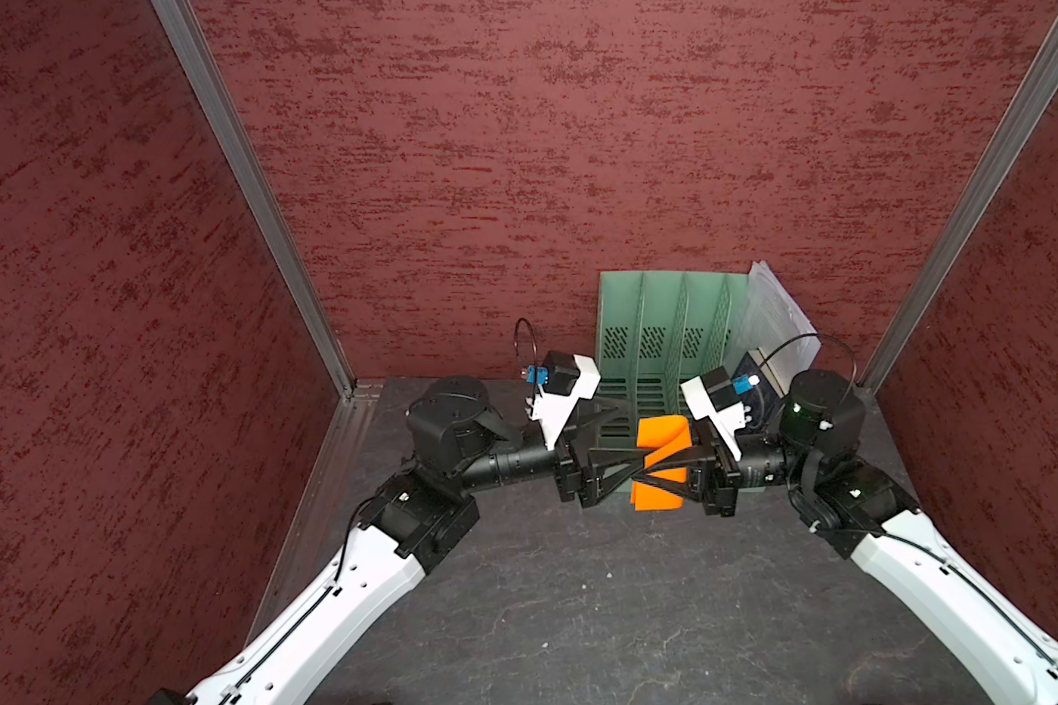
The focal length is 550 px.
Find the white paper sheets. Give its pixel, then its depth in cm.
(776, 327), 98.5 cm
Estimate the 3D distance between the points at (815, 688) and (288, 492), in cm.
97.7
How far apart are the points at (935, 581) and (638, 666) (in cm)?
50.0
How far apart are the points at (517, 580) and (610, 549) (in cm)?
17.2
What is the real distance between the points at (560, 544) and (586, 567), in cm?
6.6
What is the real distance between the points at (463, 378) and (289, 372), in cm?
71.9
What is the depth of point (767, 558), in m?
0.968
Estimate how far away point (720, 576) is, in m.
0.948
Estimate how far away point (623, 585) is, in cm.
93.3
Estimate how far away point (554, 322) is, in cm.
114.9
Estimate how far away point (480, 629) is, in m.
0.884
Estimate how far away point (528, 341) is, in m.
1.188
